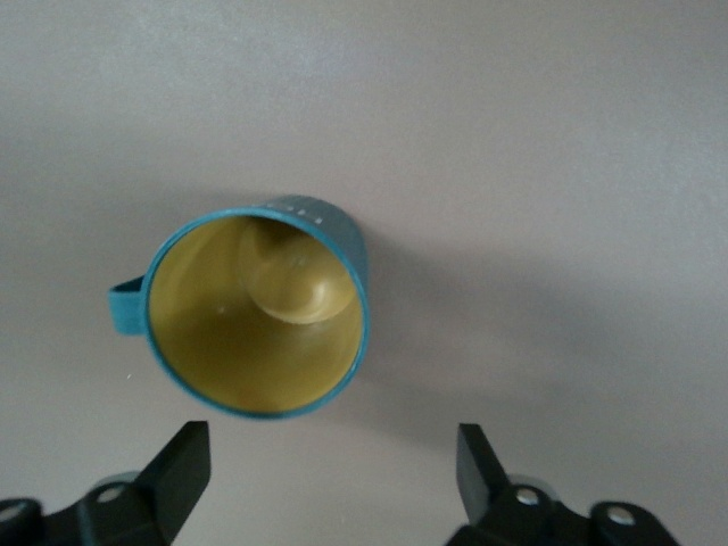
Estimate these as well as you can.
(1) lateral/vertical alignment correction for the cup
Solution: left: 2.2 inches; up: 1.2 inches
(2) what depth is the cup at
Solution: approx. 9.9 inches
